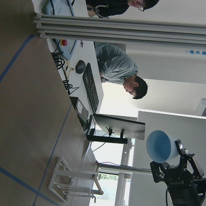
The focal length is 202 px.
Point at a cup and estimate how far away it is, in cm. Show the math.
Position in the image: (160, 146)
Edges: (159, 130), (164, 162)
Size in pixels = sqrt((164 - 159)^2 + (162 - 130)^2) = 32 px
Real size: about 9.1 cm
Distance from the camera = focal length * real size / size in pixels = 202 * 9.1 / 32 = 57.4 cm
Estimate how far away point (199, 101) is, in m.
2.725
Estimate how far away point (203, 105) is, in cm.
266.2
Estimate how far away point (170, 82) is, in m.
2.487
